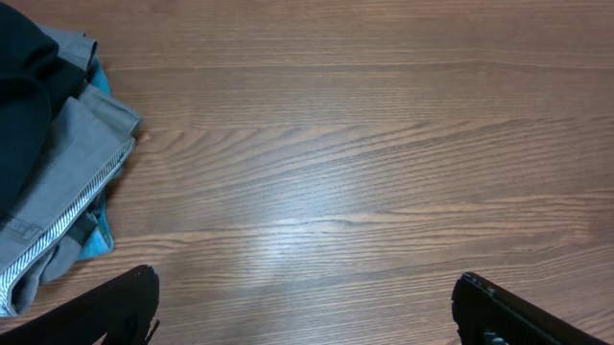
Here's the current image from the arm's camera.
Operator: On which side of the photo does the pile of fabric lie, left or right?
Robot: Left
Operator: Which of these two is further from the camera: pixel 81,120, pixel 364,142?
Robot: Pixel 364,142.
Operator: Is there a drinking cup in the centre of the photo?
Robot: No, there is not.
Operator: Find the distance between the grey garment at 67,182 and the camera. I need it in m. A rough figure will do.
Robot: 0.27 metres.
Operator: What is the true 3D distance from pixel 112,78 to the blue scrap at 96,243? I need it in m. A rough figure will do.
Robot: 0.21 metres.
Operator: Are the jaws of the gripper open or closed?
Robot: The jaws of the gripper are open.
